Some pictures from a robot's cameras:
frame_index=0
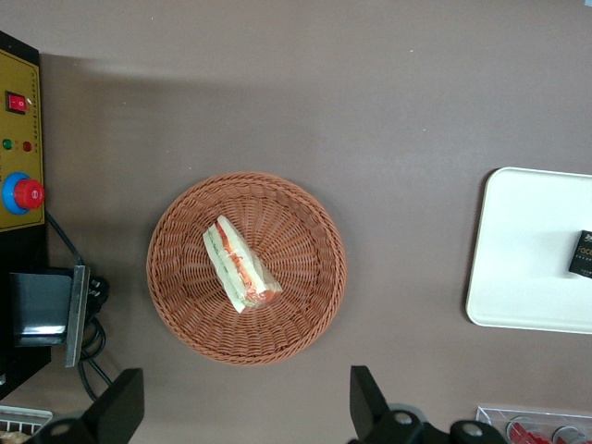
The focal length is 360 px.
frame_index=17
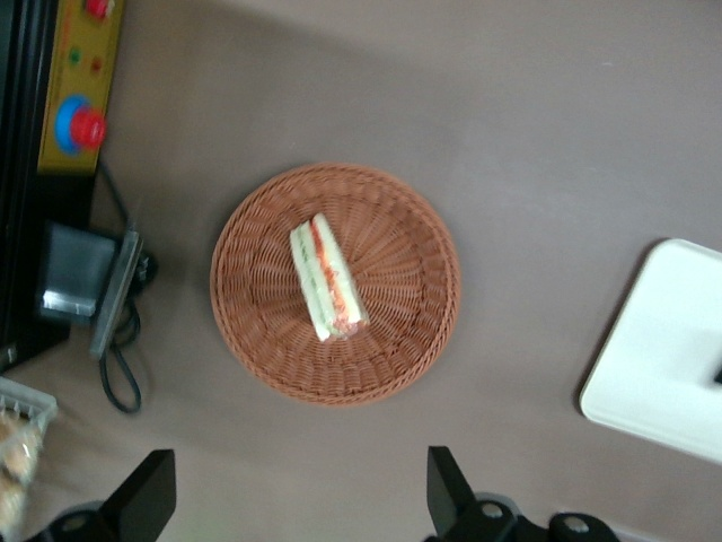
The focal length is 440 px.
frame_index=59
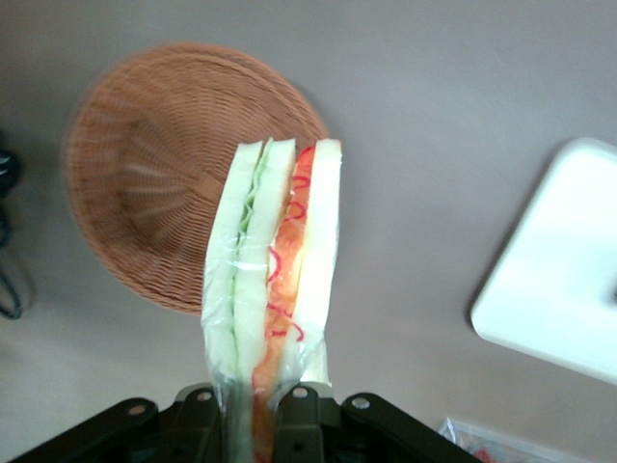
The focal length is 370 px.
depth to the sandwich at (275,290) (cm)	13.2
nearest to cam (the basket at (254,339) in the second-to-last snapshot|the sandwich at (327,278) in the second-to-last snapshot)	sandwich
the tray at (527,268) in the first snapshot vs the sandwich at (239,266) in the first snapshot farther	tray
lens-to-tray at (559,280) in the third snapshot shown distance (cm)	48.2
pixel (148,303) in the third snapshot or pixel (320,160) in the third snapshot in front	pixel (320,160) in the third snapshot
